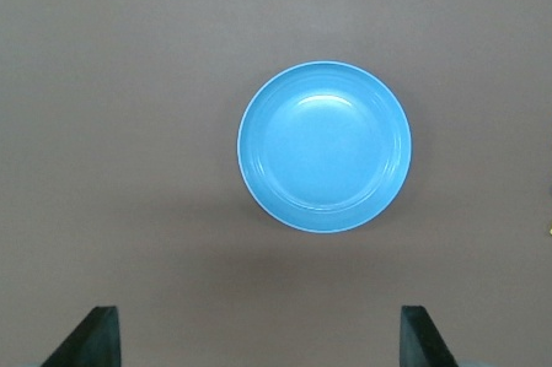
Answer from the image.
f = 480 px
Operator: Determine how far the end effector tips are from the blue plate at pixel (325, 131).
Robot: 403 millimetres
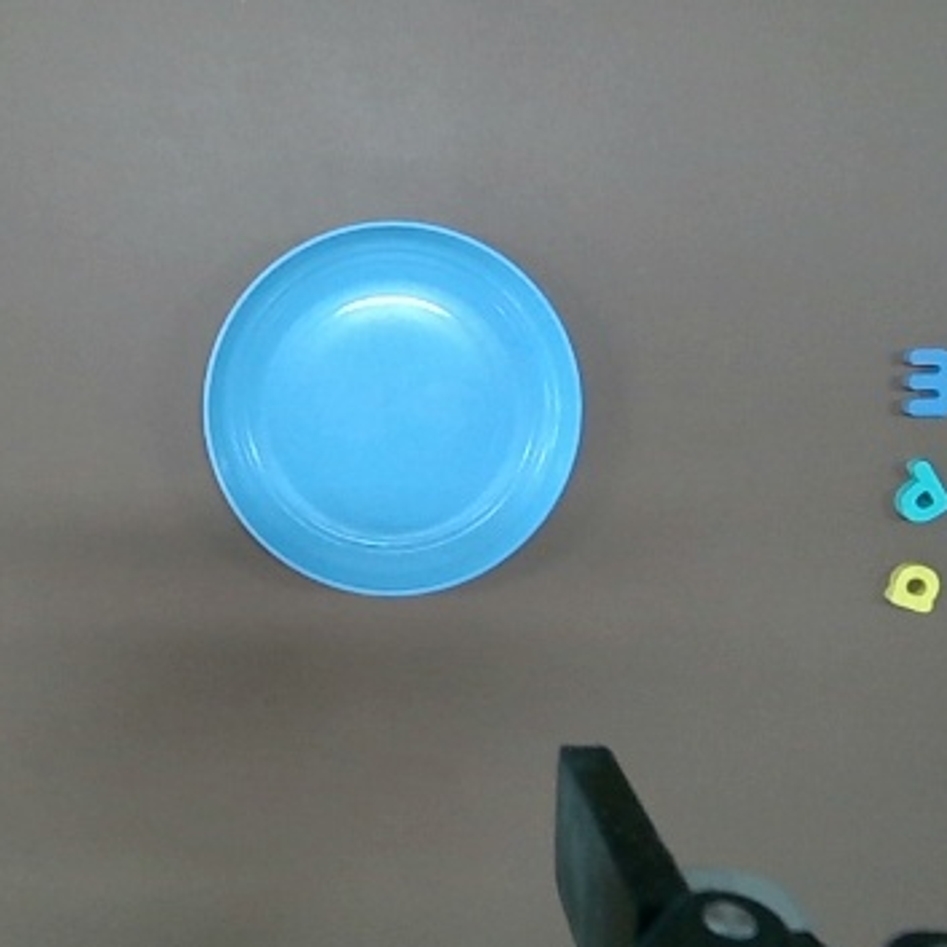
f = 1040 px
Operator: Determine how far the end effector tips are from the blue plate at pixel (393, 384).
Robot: 403 millimetres
